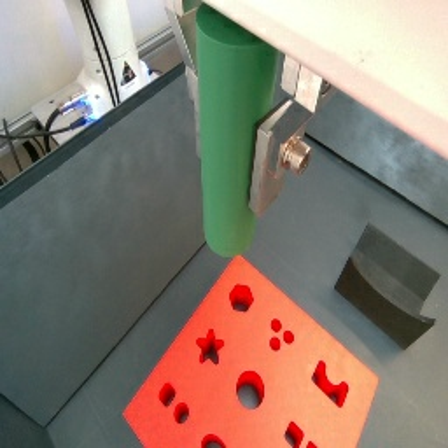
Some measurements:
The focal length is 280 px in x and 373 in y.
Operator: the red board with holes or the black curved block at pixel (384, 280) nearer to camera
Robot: red board with holes
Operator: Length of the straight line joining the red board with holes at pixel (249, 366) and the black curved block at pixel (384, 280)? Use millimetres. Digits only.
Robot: 266
